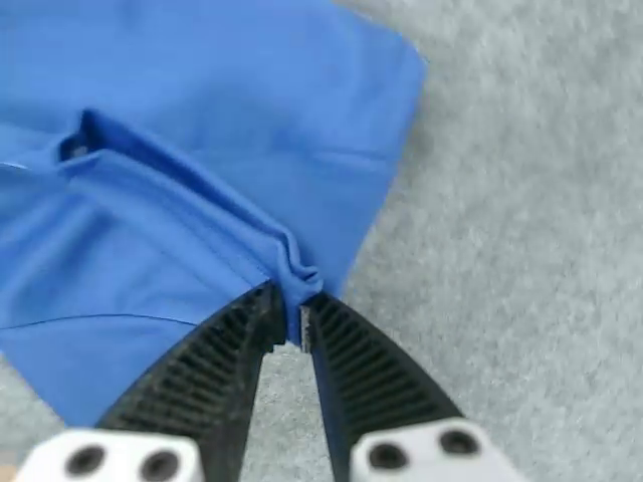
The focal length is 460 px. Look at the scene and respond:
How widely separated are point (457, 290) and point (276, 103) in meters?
0.14

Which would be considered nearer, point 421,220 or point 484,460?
point 484,460

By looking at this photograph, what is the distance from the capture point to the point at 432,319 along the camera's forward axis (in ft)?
0.85

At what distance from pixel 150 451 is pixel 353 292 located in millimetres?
179

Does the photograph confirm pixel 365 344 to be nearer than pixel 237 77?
Yes

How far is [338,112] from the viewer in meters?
0.21

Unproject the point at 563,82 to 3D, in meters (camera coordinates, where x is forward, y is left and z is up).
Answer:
(0.232, -0.124, 0.077)

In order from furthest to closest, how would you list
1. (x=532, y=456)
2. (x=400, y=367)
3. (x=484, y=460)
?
(x=532, y=456), (x=400, y=367), (x=484, y=460)

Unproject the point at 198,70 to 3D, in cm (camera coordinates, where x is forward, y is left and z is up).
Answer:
(19.8, 5.1, 7.1)

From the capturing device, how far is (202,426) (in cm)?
8.3

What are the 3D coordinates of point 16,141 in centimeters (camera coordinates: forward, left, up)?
(19.4, 12.8, 4.0)

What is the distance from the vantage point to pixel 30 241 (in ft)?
0.66

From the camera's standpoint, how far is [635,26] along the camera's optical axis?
0.752 feet

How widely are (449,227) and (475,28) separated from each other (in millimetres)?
98

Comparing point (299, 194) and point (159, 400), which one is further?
point (299, 194)

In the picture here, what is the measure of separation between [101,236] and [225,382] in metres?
0.14

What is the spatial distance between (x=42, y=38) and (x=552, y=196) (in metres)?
0.26

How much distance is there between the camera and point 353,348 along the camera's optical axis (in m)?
0.10

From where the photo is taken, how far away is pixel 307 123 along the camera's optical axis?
207mm

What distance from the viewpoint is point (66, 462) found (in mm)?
71

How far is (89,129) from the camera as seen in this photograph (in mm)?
197

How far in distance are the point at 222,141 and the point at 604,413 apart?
0.961 ft

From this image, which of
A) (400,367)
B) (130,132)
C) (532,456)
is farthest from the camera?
(532,456)
